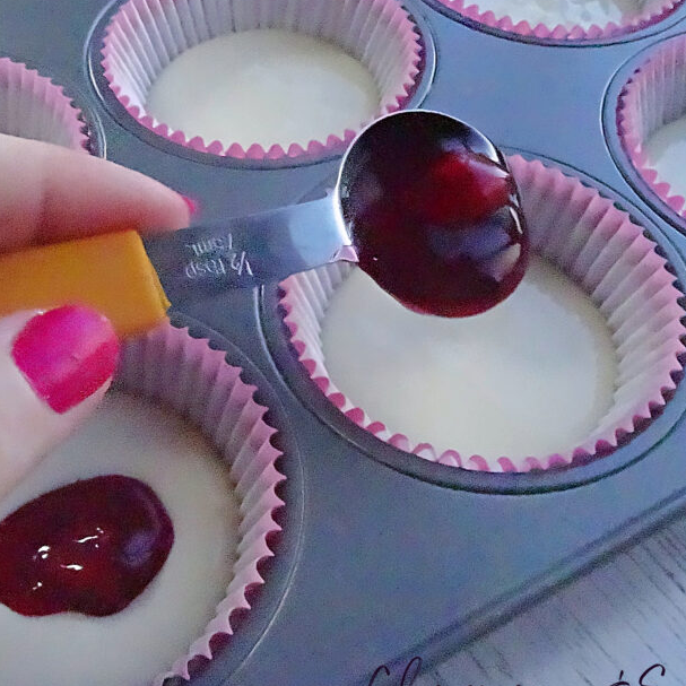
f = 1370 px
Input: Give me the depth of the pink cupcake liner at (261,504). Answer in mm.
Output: I'd estimate 198 mm.
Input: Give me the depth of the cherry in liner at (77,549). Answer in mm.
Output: I'd estimate 196 mm.
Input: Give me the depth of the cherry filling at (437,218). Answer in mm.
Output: I'd estimate 207 mm.
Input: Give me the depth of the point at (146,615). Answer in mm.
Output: I'd estimate 197 mm.
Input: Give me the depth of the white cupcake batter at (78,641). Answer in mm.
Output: I'd estimate 193 mm.
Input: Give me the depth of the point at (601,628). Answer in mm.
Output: I'd estimate 200 mm.
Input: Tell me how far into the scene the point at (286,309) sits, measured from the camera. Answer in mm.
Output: Looks like 217 mm.
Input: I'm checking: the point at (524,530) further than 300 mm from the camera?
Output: nope
